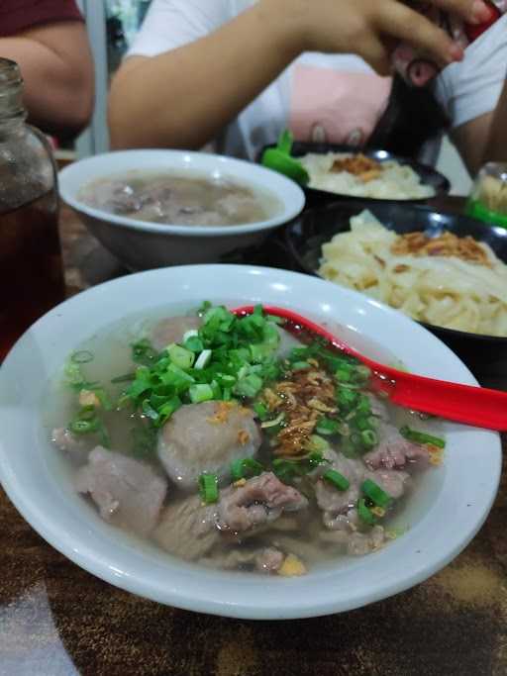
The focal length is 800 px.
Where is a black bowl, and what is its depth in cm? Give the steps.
Position in the image: (372, 153)
Edge pixels: (257, 159), (450, 183)
Span in pixels = sqrt((450 - 257)**2 + (183 - 159)**2) = 194 px
Actual span ~ 16.6 cm
Depth = focal length * actual span / span in pixels = 800 * 16.6 / 194 = 68.5 cm
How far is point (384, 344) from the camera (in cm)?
42.2
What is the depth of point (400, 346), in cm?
41.7
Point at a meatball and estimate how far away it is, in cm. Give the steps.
Position in the image: (206, 440)
Edge pixels: (160, 460), (253, 420)
Span in pixels = sqrt((253 - 160)**2 + (460 - 420)**2) = 101 px
Actual span ~ 4.6 cm
Depth = focal length * actual span / span in pixels = 800 * 4.6 / 101 = 36.4 cm
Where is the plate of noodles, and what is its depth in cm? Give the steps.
Position in the image: (364, 175)
Edge pixels: (291, 153), (450, 187)
Span in pixels = sqrt((450 - 291)**2 + (187 - 153)**2) = 163 px
Actual span ~ 13.7 cm
Depth = focal length * actual span / span in pixels = 800 * 13.7 / 163 = 67.2 cm
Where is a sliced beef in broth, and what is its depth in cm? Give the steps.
Position in the image: (226, 516)
Edge pixels: (156, 539), (297, 492)
Span in pixels = sqrt((297 - 156)**2 + (539 - 492)**2) = 149 px
Actual span ~ 6.3 cm
Depth = focal length * actual span / span in pixels = 800 * 6.3 / 149 = 33.8 cm
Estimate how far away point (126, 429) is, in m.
0.37
